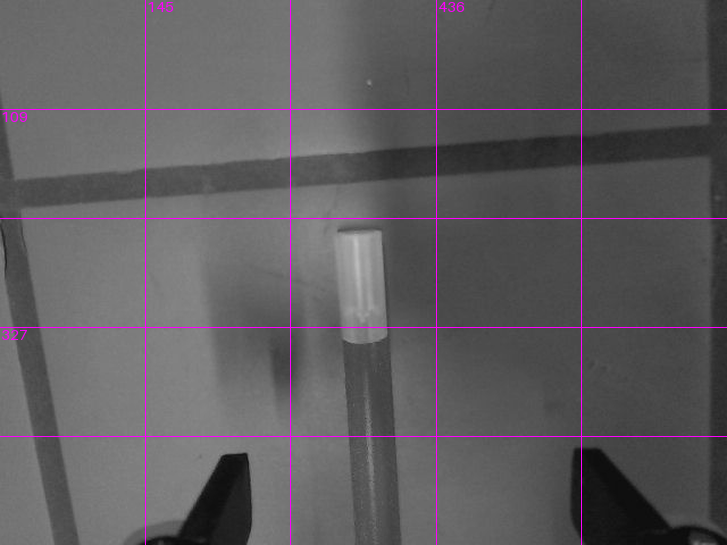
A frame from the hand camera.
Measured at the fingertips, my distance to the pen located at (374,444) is 2 cm.
